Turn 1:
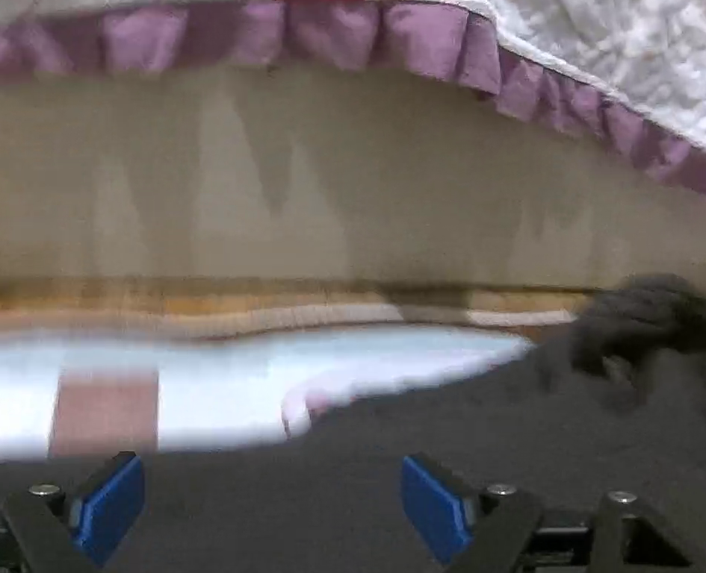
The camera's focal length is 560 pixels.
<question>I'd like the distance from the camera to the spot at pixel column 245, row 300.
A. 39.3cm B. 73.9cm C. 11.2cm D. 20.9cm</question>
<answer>A. 39.3cm</answer>
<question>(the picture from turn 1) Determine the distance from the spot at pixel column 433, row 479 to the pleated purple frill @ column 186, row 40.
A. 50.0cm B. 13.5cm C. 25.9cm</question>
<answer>C. 25.9cm</answer>
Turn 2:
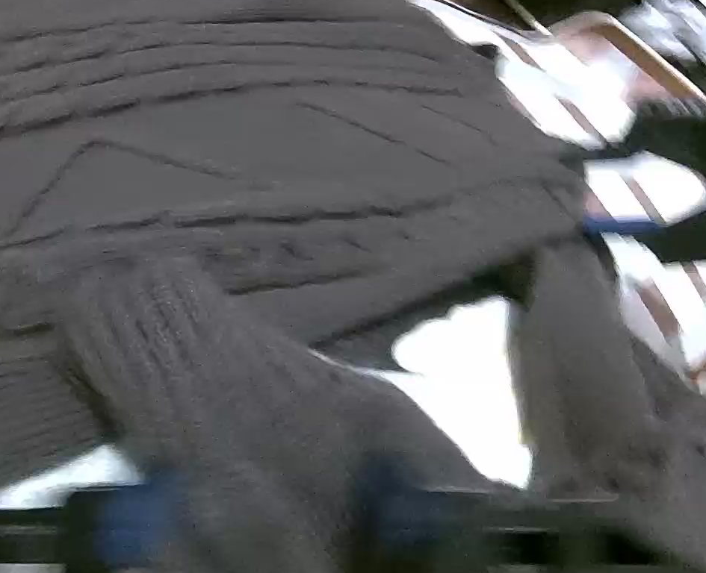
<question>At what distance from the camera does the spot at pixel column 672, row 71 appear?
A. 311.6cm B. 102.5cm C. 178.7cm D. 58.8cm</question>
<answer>D. 58.8cm</answer>
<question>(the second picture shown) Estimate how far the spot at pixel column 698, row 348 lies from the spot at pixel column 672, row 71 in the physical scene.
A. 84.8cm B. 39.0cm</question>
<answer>B. 39.0cm</answer>
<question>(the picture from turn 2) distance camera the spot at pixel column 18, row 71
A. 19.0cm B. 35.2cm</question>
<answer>A. 19.0cm</answer>
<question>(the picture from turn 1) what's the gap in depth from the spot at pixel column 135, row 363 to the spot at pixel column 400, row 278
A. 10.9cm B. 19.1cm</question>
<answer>A. 10.9cm</answer>
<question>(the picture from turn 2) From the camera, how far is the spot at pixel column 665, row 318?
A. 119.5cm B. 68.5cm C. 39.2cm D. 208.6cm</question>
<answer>C. 39.2cm</answer>
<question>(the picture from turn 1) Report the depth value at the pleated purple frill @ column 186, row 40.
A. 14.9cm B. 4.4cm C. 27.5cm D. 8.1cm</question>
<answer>C. 27.5cm</answer>
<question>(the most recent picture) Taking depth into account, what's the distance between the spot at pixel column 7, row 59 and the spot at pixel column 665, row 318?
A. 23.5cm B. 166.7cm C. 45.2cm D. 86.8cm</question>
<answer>C. 45.2cm</answer>
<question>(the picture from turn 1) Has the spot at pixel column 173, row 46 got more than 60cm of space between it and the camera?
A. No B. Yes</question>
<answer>A. No</answer>
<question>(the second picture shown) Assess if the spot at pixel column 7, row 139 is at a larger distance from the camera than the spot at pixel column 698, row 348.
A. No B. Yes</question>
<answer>A. No</answer>
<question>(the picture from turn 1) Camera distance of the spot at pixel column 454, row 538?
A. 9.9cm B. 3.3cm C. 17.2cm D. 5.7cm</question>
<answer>A. 9.9cm</answer>
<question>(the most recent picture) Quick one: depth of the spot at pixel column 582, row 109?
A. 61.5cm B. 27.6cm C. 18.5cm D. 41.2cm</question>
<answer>A. 61.5cm</answer>
